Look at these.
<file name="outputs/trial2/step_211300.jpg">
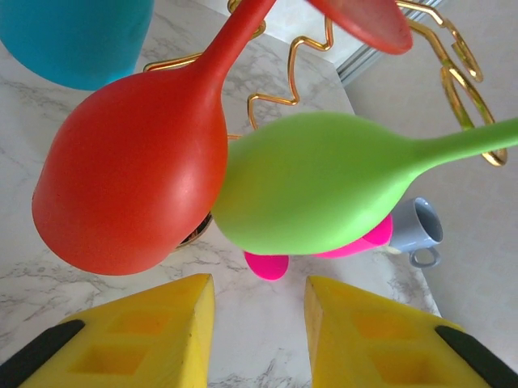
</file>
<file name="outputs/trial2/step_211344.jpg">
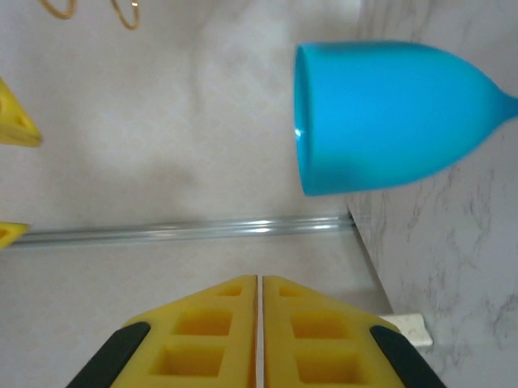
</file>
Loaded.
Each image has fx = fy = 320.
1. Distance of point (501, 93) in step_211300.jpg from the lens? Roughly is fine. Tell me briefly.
Estimated at 61 cm.
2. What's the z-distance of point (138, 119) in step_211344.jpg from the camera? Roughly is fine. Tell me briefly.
It's roughly 68 cm from the lens.
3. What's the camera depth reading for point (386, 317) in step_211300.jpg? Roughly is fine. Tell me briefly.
7 cm or so.
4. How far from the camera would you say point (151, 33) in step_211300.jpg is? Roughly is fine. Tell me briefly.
Somewhere near 48 cm.
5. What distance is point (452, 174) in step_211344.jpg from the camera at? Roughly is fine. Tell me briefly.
It's 32 cm away.
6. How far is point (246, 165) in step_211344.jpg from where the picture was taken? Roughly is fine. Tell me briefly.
I'd estimate 74 cm.
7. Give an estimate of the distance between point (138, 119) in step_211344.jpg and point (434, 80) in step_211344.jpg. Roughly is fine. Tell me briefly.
About 65 cm apart.
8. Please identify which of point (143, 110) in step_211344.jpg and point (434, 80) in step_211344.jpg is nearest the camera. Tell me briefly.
Closer: point (434, 80) in step_211344.jpg
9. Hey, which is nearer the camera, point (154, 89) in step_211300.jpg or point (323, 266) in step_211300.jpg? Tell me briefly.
It's point (154, 89) in step_211300.jpg.
